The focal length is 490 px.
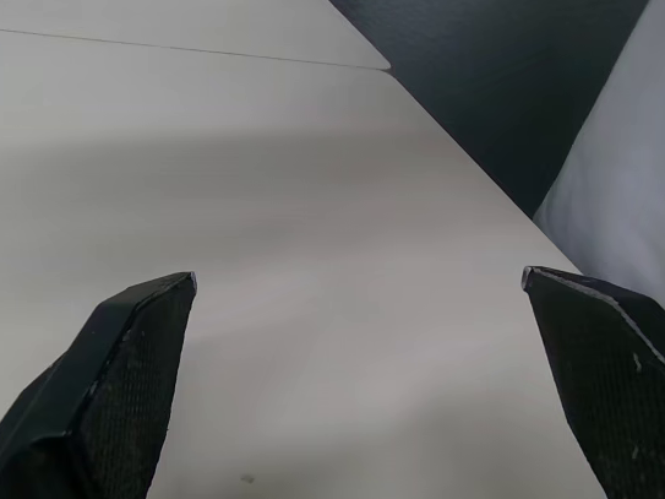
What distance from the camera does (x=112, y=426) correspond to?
0.206ft

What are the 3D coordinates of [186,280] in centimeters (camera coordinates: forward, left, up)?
(9.6, 2.9, -0.6)

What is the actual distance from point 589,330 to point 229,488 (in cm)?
8.6

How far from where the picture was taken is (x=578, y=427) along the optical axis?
0.276 feet

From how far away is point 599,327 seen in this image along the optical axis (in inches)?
3.08

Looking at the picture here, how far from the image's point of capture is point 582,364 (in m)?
0.083

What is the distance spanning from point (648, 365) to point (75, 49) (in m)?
0.309

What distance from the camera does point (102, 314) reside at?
0.072m

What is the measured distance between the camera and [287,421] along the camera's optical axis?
134 millimetres

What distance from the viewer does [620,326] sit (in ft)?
0.240

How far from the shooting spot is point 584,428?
0.270 ft

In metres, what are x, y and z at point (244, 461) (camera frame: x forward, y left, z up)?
(0.120, 0.022, -0.053)

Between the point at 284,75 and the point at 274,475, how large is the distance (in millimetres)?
275

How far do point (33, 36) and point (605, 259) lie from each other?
14.02 inches

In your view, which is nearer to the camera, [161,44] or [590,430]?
[590,430]

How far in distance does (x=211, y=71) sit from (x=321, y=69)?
3.71 inches

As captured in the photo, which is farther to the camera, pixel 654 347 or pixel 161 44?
pixel 161 44

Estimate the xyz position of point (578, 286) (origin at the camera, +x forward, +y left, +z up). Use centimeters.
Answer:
(8.5, -4.3, -0.6)

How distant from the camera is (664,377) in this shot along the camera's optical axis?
6.5 cm
